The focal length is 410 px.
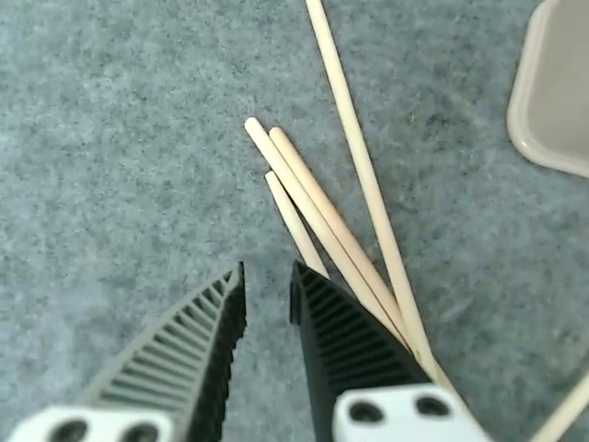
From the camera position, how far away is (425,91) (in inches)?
6.56

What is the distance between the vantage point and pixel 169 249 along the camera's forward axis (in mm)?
156

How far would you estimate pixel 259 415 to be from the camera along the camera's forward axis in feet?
0.50

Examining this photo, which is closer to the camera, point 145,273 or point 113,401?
point 113,401

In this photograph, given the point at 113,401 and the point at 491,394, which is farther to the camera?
the point at 491,394

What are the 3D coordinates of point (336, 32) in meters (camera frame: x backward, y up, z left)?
(-0.169, 0.077, -0.017)

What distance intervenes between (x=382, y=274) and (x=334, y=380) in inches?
3.05

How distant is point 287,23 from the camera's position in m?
0.17

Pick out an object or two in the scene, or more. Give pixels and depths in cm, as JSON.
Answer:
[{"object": "grey mat", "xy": [111, 138], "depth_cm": 16.1}]

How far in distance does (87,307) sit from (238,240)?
6.0 cm

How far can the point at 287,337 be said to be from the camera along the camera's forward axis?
0.15 meters

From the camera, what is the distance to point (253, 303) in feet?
0.51

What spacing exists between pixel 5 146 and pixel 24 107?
1.7 cm

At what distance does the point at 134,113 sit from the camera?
0.532 feet

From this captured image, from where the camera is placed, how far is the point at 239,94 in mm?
164

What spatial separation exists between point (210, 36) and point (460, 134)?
107 millimetres

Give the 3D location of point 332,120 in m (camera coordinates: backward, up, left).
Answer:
(-0.164, 0.041, -0.015)
